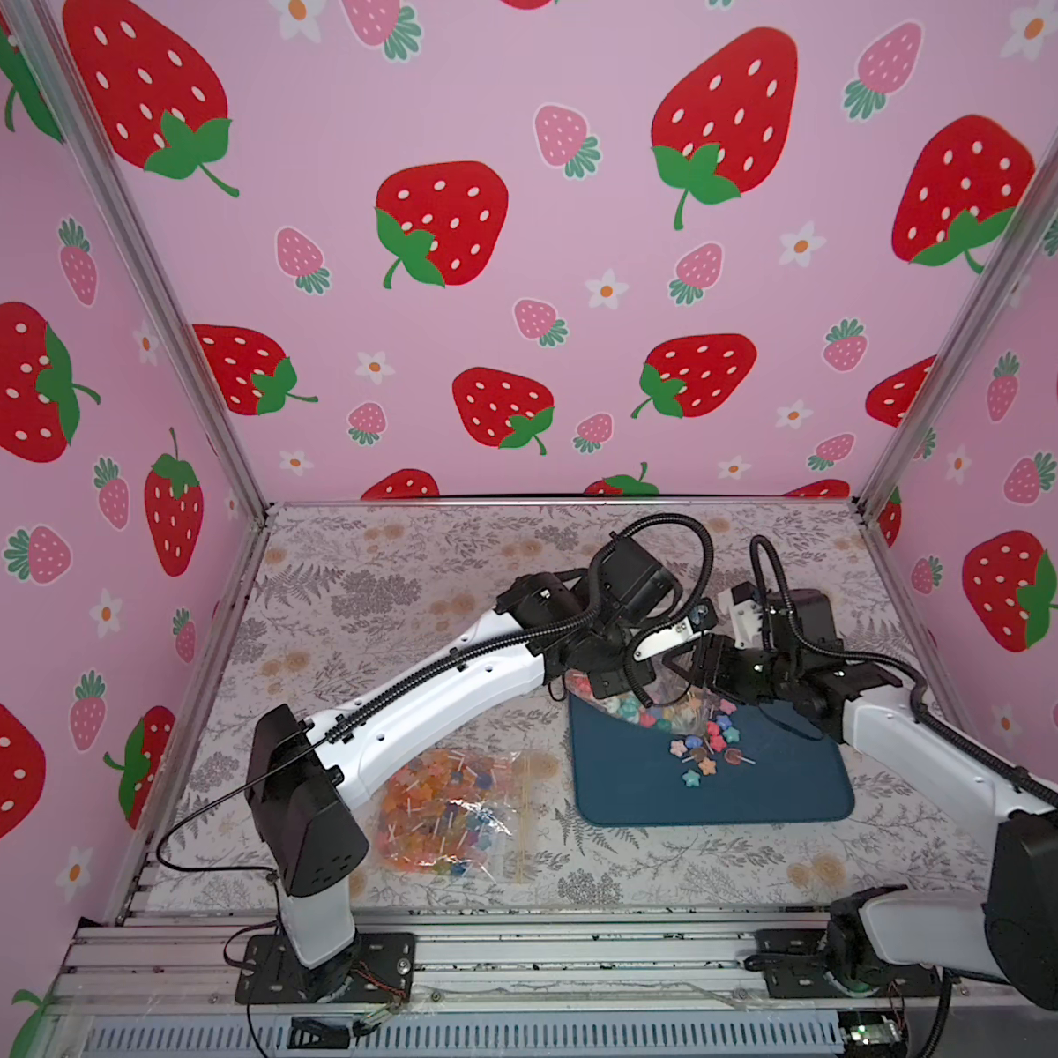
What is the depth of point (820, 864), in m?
0.833
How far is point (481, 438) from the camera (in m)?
1.182
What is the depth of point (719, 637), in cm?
77.8
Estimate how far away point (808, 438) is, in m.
1.180
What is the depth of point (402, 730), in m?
0.464
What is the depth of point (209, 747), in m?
0.941
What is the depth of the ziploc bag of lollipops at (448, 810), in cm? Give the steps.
True size ≈ 15.4 cm
Opposite edges: (438, 871), (459, 750)
Apparent size = √((459 − 438)² + (871 − 750)²) = 123 px
Focal length ≈ 640 px
Depth = focal length × true size / apparent size = 640 × 15.4 / 123 = 80.1 cm
